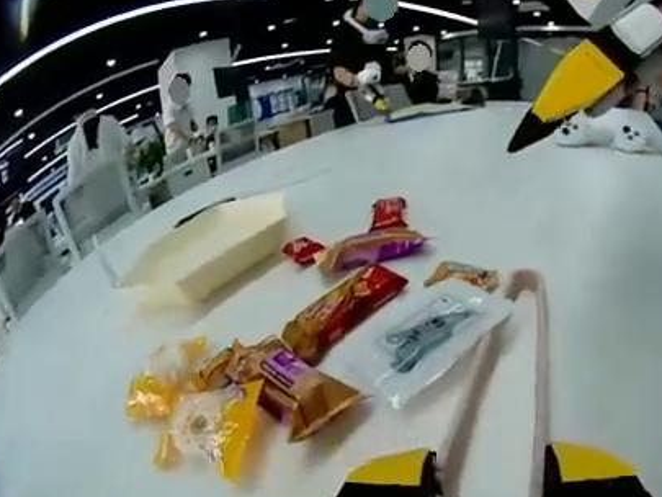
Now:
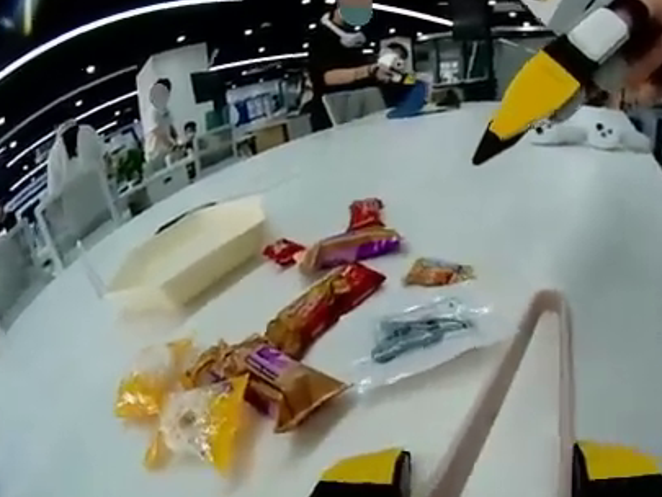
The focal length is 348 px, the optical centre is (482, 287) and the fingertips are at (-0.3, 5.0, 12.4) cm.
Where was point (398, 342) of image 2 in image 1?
[418, 350]
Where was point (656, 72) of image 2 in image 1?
out of view
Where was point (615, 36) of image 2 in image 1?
[658, 32]
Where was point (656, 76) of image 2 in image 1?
out of view
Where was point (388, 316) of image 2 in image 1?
[409, 321]
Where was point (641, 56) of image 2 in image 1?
out of view
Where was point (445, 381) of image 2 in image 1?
[463, 390]
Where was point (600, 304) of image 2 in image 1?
[623, 310]
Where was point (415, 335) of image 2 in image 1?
[437, 343]
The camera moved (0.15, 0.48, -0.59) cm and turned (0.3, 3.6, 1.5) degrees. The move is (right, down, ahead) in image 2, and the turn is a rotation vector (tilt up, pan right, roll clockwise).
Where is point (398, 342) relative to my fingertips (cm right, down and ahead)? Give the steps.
Same point in image 1: (418, 350)
Lens distortion: small
Without the rotation = (418, 350) rotated by (-0.3, -3.6, -1.5) degrees = (397, 355)
Disparity in y = 355 - 342 = 13 px
Pixels from centre = 355 - 287 = 68 px
Depth = (focal length · move down - pixels from centre · move ahead) / disparity = (348 · 0.48 - 68 · (-0.59)) / 13 = (167.04 - (-40.12)) / 13 = 207.16 / 13 = 15.9 cm
Right of the camera ≈ -4.0 cm
Down from the camera ≈ 2.6 cm
Offset = (right, down, depth) - fingertips = (-4.0, 2.6, 15.9) - (-0.3, 5.0, 12.4) = (-3.7, -2.4, 3.5) cm
Would closing now pinch that exact spot? no
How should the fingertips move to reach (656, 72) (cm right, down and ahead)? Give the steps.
Same point in image 1: out of view, so can't triangulate
Depth ≈ 18.3 cm
Right of the camera ≈ 12.0 cm
Down from the camera ≈ -14.8 cm
Offset = (right, down, depth) - fingertips = (12.0, -14.8, 18.3) - (-0.3, 5.0, 12.4) = (12.3, -19.8, 5.9) cm
Would closing now pinch that exact spot? no
